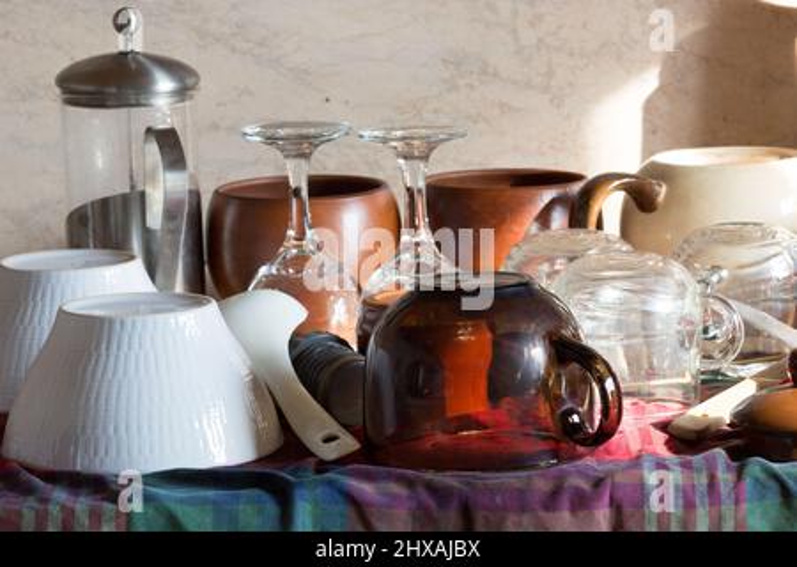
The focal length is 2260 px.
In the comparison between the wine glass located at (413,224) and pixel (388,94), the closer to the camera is the wine glass located at (413,224).
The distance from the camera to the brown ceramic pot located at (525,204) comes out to 1.4m.
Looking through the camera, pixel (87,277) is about 1.2m away.
